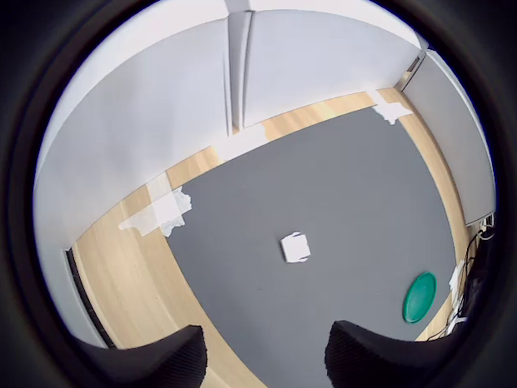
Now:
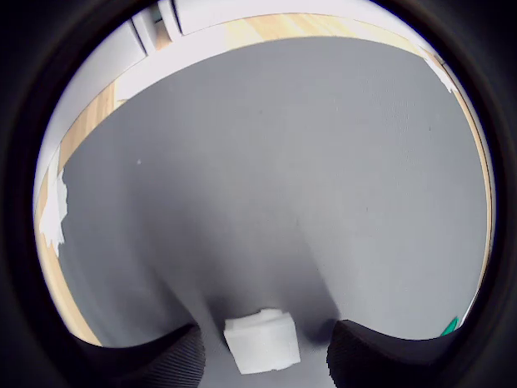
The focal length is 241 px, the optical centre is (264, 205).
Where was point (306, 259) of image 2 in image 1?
[303, 214]
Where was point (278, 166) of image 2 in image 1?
[291, 186]
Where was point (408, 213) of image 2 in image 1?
[341, 198]
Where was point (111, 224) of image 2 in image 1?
[230, 208]
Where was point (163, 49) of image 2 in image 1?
[236, 134]
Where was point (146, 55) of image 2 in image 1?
[227, 136]
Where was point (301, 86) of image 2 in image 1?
[296, 157]
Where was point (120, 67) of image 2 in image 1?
[215, 139]
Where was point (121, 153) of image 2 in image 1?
[232, 182]
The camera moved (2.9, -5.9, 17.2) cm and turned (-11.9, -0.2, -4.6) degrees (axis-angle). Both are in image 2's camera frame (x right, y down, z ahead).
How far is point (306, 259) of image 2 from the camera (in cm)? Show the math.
Match in image 1: (303, 214)
Lens distortion: small
Corrected for the turn = (303, 214) rotated by (11.9, 0.2, 4.6) degrees = (306, 167)
Disparity in y = 167 - 259 = -92 px
Pixels from centre = 167 - 205 = -38 px
Depth = (focal length * move down - pixels from centre * move ahead) / disparity = (241 * (-5.9) - (-38) * 17.2) / (-92) = (-1421.9 - (-653.6)) / (-92) = -768.3 / (-92) = 8.4 cm
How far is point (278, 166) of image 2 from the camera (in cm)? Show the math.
Match in image 1: (291, 186)
Lens distortion: small
Corrected for the turn = (291, 186) rotated by (11.9, 0.2, 4.6) degrees = (296, 136)
Disparity in y = 136 - 166 = -30 px
Pixels from centre = 136 - 205 = -69 px
Depth = (focal length * move down - pixels from centre * move ahead) / disparity = (241 * (-5.9) - (-69) * 17.2) / (-30) = (-1421.9 - (-1186.8)) / (-30) = -235.1 / (-30) = 7.8 cm
